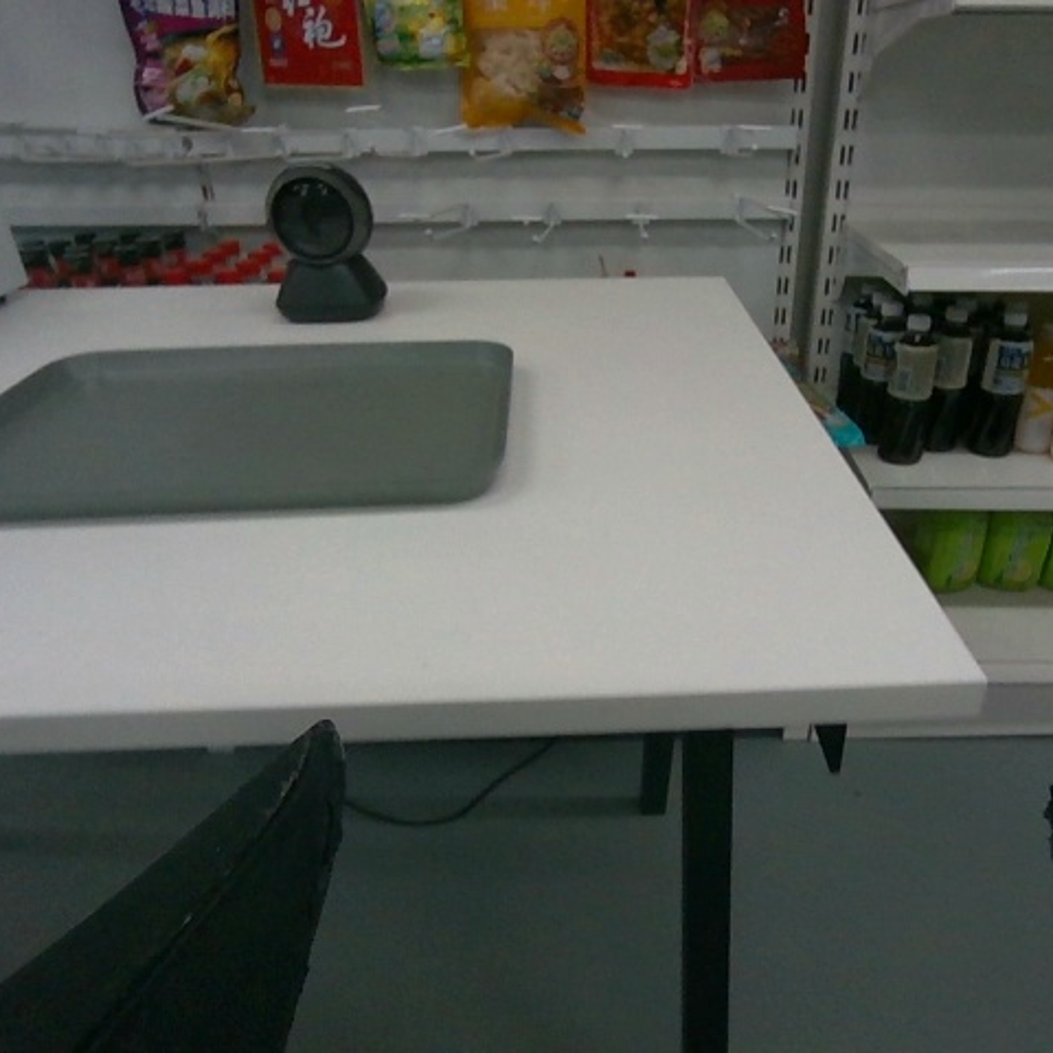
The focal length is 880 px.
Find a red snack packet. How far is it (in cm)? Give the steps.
Pixel: (746, 38)
Opposite edges: (696, 40), (806, 40)
Apparent size = 806 − 696 = 110 px
True size ≈ 15.2 cm
Depth = focal length × true size / apparent size = 880 × 15.2 / 110 = 121.6 cm
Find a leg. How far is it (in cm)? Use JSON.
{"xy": [698, 850], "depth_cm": 67.5}
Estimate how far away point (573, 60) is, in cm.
121.6
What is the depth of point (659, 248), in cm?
140.0
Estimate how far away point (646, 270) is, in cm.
141.7
